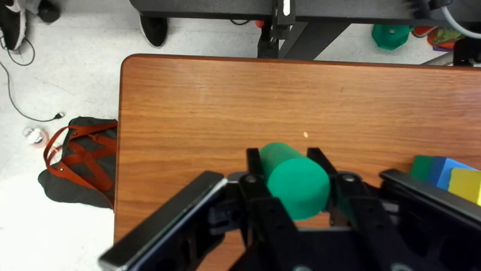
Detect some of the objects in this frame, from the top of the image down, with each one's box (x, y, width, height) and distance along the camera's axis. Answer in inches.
- black shoe: [140, 15, 28, 32]; 38.2 in
- dark gray bag: [38, 117, 79, 92]; 31.1 in
- green block: [410, 155, 24, 27]; 10.8 in
- blue block: [429, 157, 48, 33]; 9.5 in

